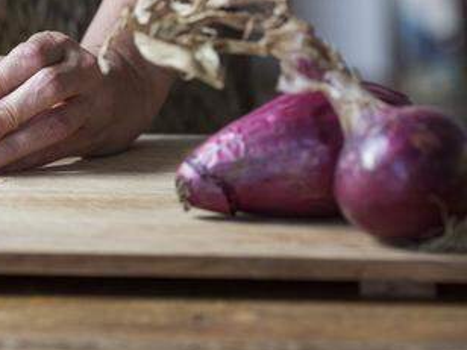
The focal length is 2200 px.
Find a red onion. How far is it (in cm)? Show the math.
Pixel: (270, 159)
Endpoints: (179, 196), (407, 102)
Size in the image = sqrt((407 - 179)^2 + (196 - 102)^2) = 247 px
Real size: about 11.7 cm
Distance from the camera = focal length * real size / size in the image = 2200 * 11.7 / 247 = 104.2 cm
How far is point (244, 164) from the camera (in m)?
1.052
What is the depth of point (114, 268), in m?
1.001
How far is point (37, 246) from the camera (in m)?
1.009
